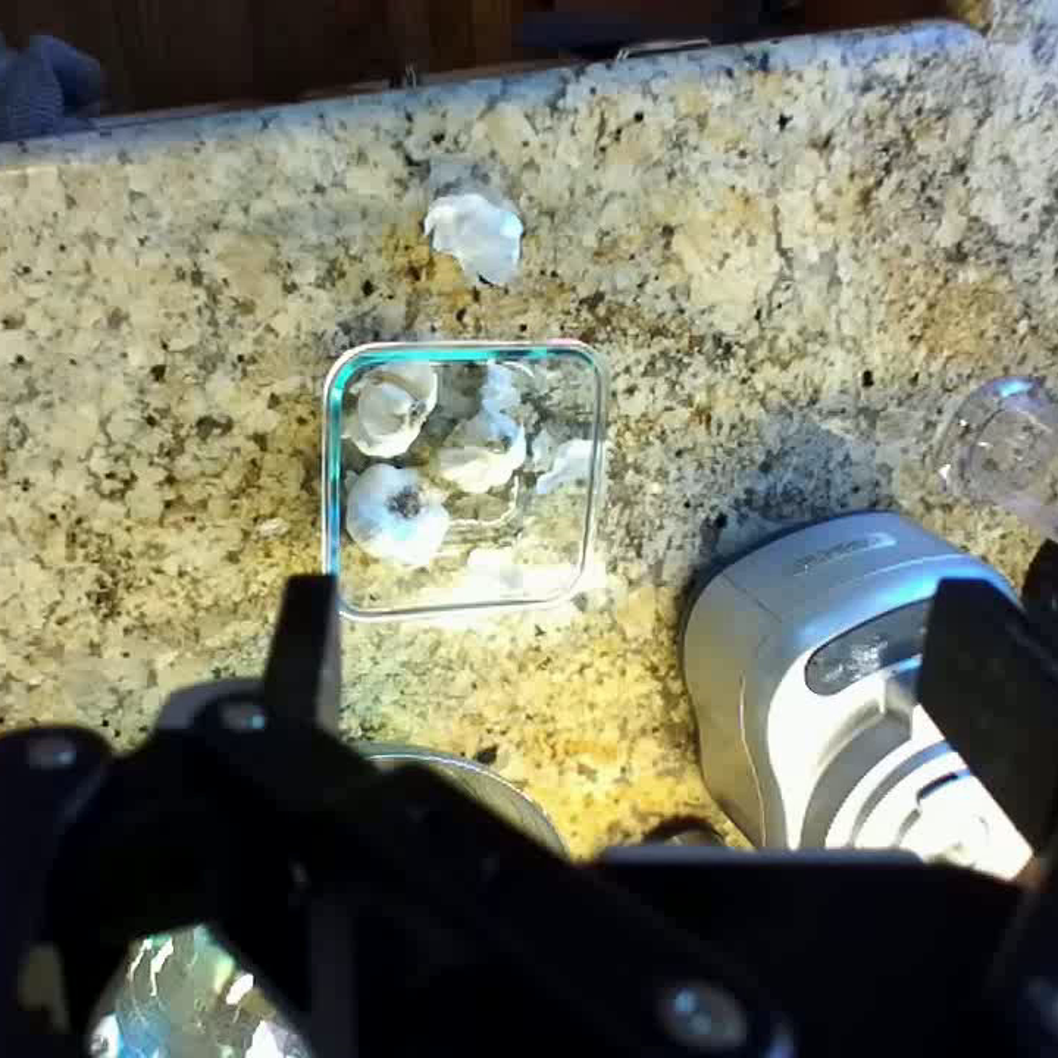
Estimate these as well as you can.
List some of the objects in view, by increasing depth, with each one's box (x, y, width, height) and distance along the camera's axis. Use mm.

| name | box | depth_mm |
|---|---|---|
| white cotton ball | [345, 363, 93, 95] | 609 |
| white cotton ball | [345, 463, 105, 104] | 628 |
| silver kitchen appliance | [680, 513, 350, 364] | 644 |
| white cotton ball | [436, 406, 90, 88] | 647 |
| clear square container | [320, 341, 287, 279] | 650 |

